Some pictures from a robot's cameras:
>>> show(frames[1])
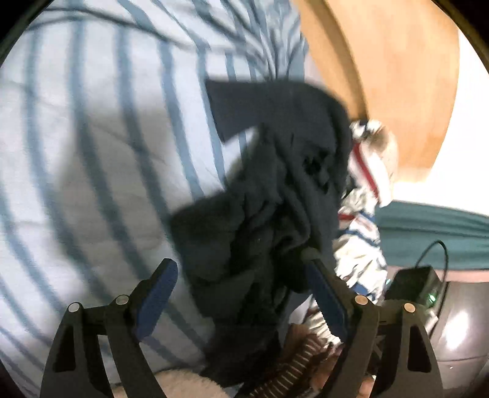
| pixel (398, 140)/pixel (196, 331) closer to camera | Pixel (196, 331) |
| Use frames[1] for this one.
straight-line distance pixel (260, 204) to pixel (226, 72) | 16.5 centimeters |
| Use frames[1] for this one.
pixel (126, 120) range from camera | 11.9 centimeters |
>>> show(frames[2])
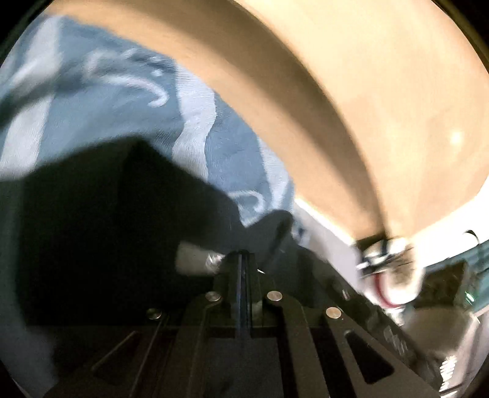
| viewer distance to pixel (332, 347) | 4.9 centimeters |
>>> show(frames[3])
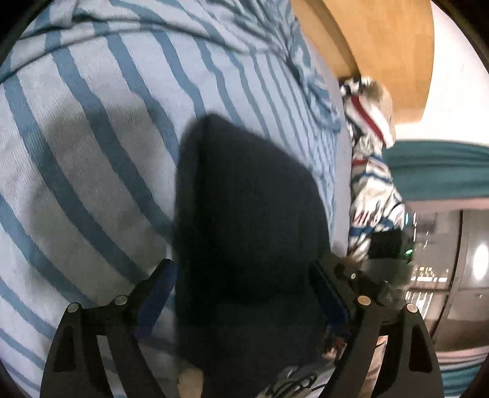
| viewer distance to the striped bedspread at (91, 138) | 8.6 centimeters |
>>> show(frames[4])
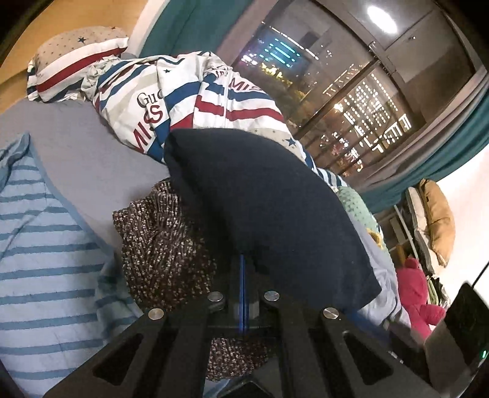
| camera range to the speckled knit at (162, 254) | 15.8 centimeters |
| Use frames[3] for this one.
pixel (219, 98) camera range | 16.7 centimeters |
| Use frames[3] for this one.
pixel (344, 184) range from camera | 53.2 centimeters |
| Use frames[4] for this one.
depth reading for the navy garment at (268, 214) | 12.7 centimeters |
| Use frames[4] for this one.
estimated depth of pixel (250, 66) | 93.0 centimeters |
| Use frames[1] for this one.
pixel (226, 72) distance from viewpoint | 18.5 centimeters |
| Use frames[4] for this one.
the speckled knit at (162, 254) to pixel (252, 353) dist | 13.3 centimeters |
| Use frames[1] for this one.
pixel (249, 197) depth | 19.8 centimeters |
